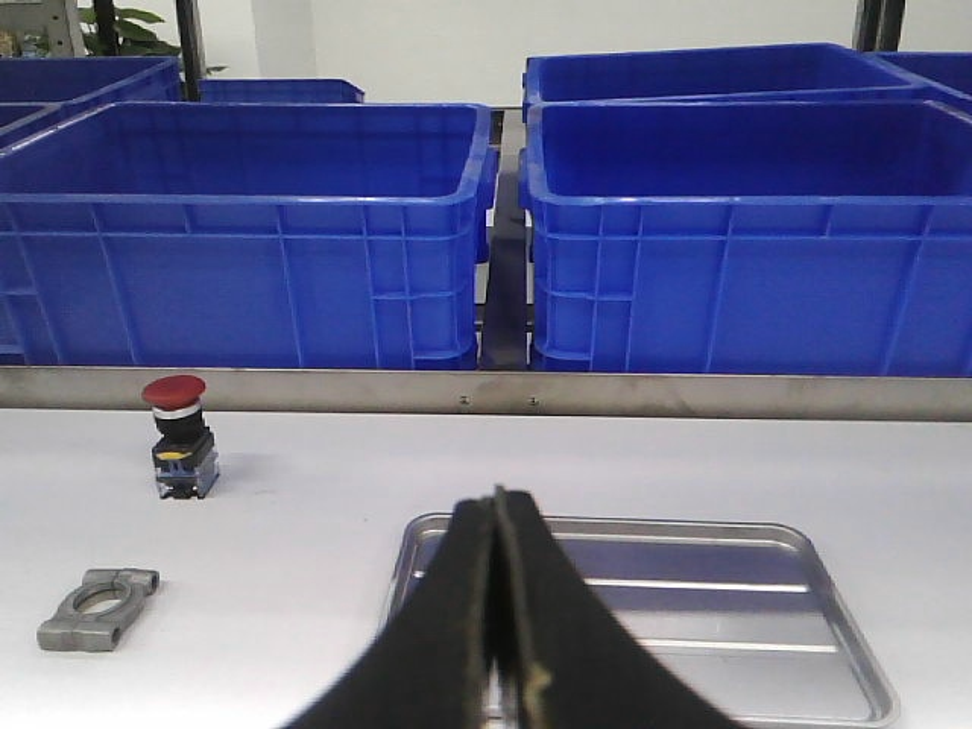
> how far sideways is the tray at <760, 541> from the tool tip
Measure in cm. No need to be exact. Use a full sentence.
The lateral shift required before the jaws line up with the tray at <760, 541> is 16 centimetres to the right.
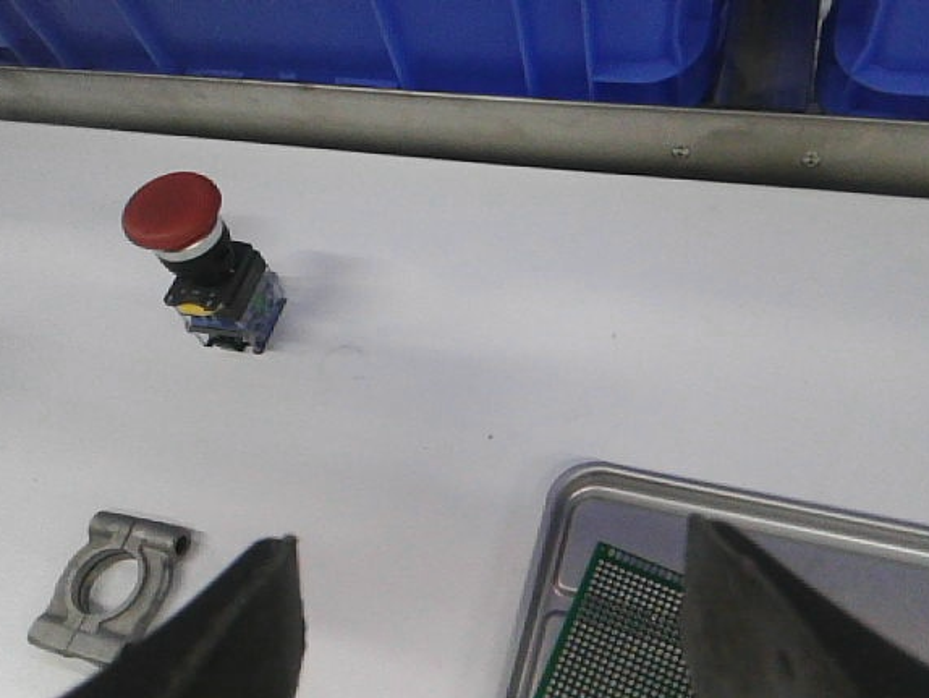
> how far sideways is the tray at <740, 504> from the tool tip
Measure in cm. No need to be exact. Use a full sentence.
The lateral shift required before the jaws line up with the tray at <740, 504> is 9 centimetres to the right.
